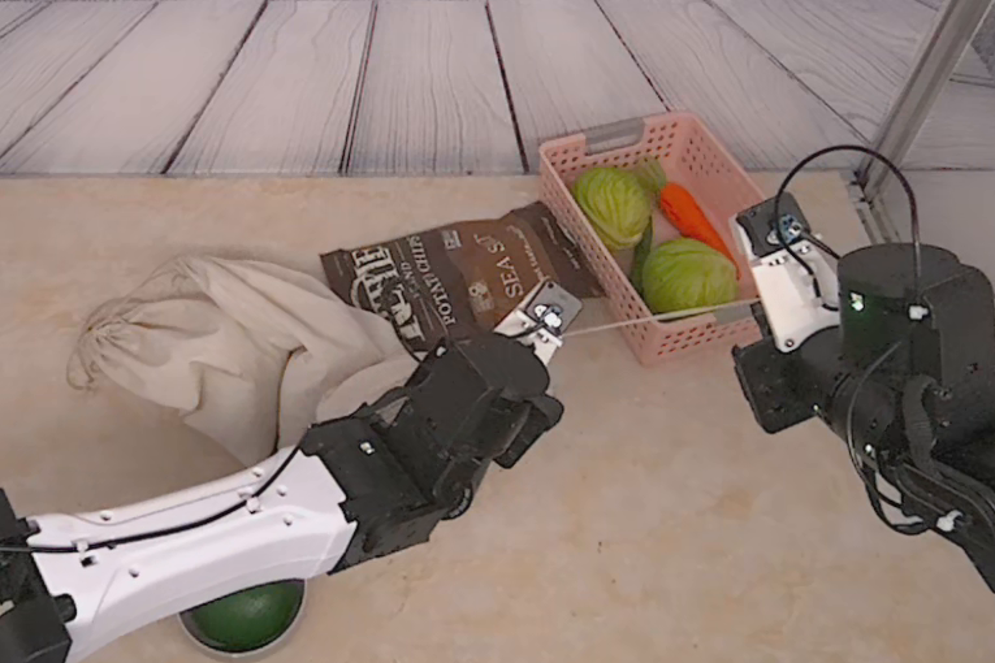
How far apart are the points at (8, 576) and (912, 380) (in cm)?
46.6
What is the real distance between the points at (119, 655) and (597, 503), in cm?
46.5
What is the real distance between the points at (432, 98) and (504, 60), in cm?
9.6
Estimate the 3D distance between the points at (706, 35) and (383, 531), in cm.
77.8
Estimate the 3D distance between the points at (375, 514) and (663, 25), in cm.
74.9
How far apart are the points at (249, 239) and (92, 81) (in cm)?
26.3
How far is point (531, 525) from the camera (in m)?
0.936
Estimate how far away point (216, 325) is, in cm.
96.2
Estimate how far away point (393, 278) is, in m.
1.098
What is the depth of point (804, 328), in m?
0.602
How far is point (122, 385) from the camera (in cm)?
98.7
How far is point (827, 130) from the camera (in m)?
1.222
